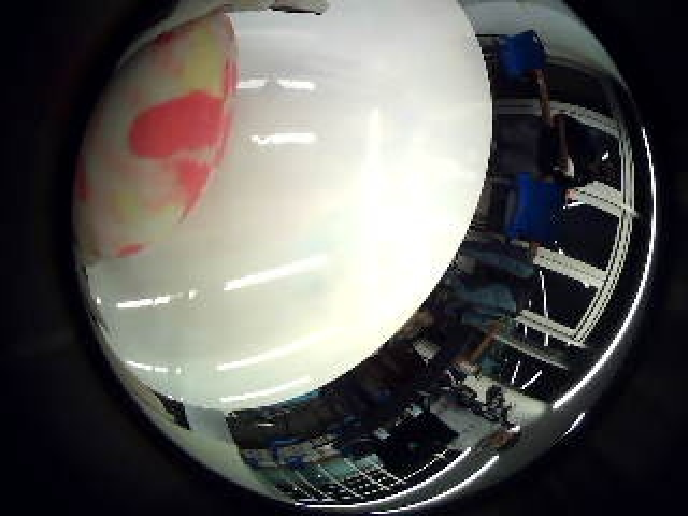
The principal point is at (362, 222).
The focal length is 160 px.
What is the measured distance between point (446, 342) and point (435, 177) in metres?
1.041

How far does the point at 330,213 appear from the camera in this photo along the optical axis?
0.108 meters

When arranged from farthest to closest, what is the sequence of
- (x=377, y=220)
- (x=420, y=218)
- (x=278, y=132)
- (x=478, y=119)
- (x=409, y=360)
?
(x=409, y=360), (x=478, y=119), (x=420, y=218), (x=377, y=220), (x=278, y=132)

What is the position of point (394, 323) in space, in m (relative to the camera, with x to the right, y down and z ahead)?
(0.041, 0.153, 0.206)

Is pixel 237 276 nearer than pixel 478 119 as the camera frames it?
Yes

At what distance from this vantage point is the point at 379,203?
132 mm

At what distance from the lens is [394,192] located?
14.0cm

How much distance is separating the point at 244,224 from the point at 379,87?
5.39 inches

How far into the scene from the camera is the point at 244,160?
6.9cm

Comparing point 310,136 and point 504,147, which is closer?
point 310,136

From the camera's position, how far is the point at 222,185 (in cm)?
6.5

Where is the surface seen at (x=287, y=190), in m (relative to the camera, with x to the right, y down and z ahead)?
(-0.047, -0.017, 0.088)

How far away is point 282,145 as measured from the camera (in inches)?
3.14

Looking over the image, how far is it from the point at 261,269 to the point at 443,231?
0.728 feet

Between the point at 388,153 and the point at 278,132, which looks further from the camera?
the point at 388,153

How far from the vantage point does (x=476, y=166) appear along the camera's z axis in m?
0.250

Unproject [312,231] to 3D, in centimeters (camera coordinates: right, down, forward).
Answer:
(-3.6, 0.8, 10.4)

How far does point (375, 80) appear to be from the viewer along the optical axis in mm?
100

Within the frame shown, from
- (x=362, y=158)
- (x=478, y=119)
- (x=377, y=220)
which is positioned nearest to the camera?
(x=362, y=158)

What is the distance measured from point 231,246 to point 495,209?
277.0 centimetres

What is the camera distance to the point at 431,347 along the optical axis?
6.482 ft

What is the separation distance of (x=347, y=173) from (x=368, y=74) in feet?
0.267

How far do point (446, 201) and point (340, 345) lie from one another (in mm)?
221
